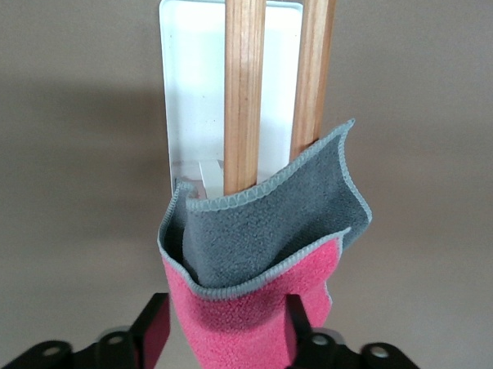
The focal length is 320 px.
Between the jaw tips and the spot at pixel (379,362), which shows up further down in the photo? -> the spot at pixel (379,362)
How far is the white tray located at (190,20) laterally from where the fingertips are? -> left 1.1 in
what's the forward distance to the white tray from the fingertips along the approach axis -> 2.6 in
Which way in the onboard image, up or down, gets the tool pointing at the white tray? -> up
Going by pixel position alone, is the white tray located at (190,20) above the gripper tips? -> yes
